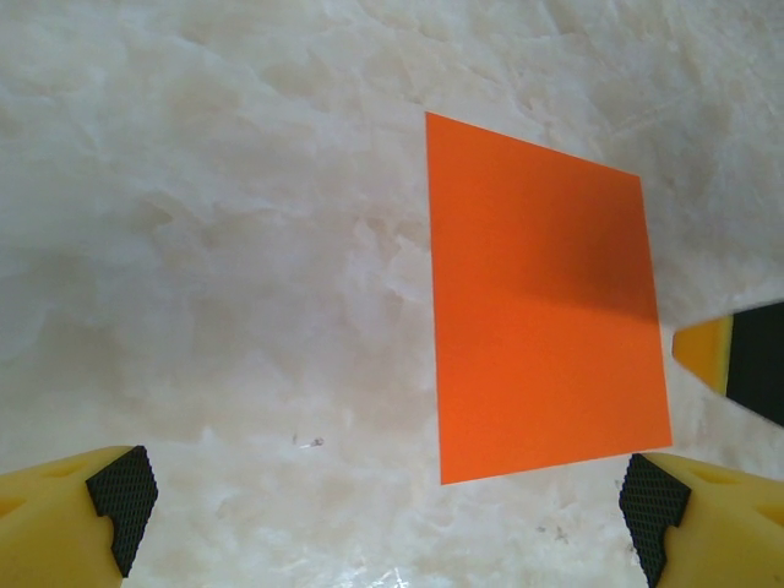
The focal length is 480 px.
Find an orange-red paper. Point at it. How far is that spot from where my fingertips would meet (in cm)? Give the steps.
Where the fingertips would meet: at (388, 474), depth ≈ 9.4 cm
Orange-red paper: at (551, 364), depth ≈ 27.5 cm
Forward = object depth - fingertip depth = 27.5 - 9.4 = 18.1 cm
Right of the fingertips ≈ 9.5 cm
Down from the fingertips ≈ 0.4 cm
Straight-line distance = sqrt(forward^2 + right^2 + down^2) = sqrt(18.1^2 + 9.5^2 + 0.4^2) = 20.4 cm
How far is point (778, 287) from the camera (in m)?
0.436
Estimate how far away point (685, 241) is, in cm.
36.7
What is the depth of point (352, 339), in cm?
21.5
